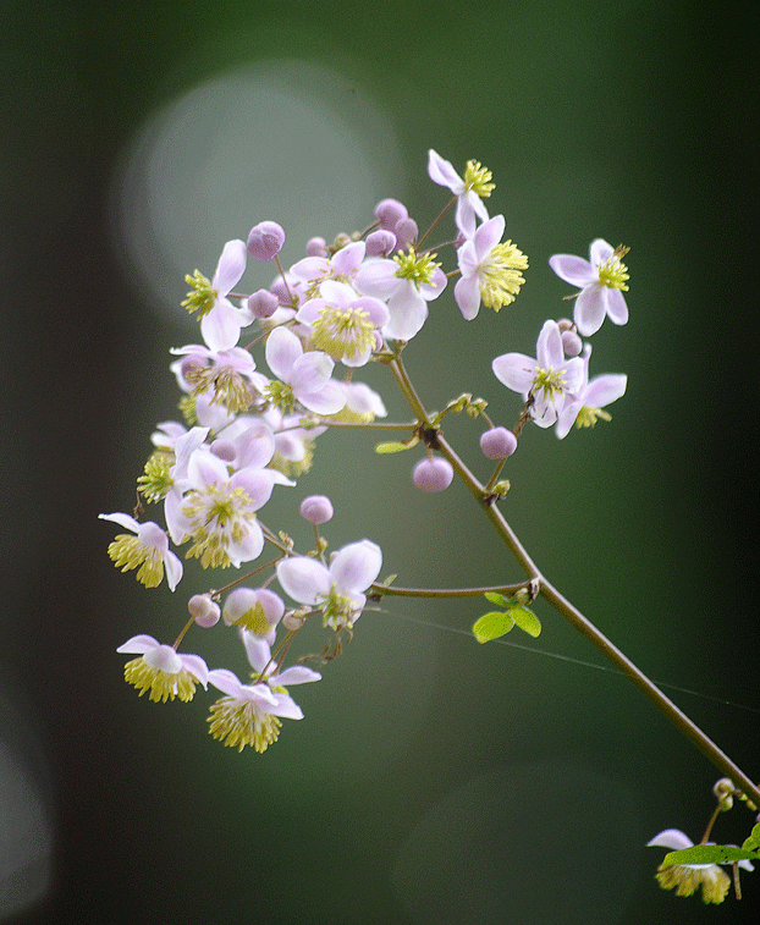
Width-wise, the pale pink flower at column 595, row 285 comes in at 0.6 in.
The estimated length of the green stem at column 449, row 590 is 0.9 in.
Tip to tip, the flower cluster at column 307, row 395 measures about 3.8 in.
When the green stem at column 449, row 590 and the pale pink flower at column 595, row 285 are compared by camera distance, the farther is the pale pink flower.
